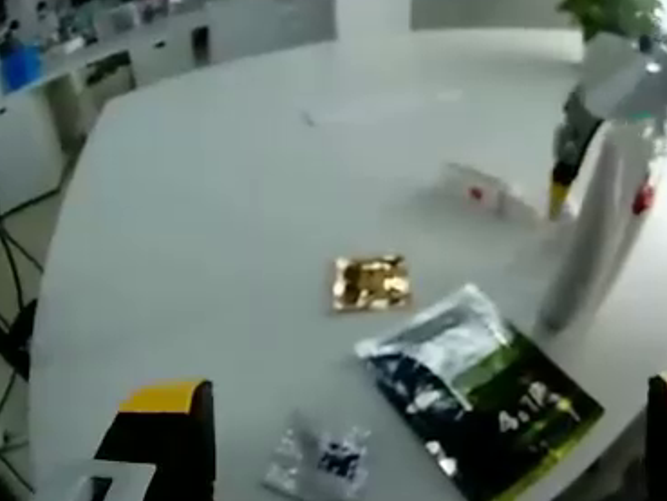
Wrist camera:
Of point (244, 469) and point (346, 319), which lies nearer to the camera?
Point (244, 469)
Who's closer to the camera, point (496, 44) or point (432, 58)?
Point (432, 58)
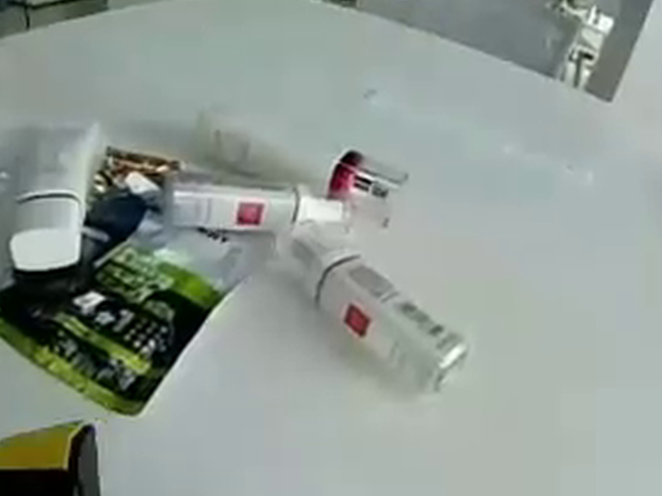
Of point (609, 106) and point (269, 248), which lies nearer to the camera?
Point (269, 248)
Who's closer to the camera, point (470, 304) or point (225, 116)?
Point (470, 304)
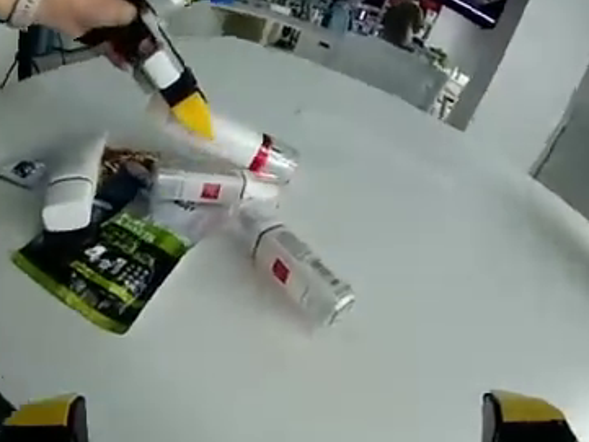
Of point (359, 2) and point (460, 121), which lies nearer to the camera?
Point (460, 121)
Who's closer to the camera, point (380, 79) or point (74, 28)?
Point (74, 28)
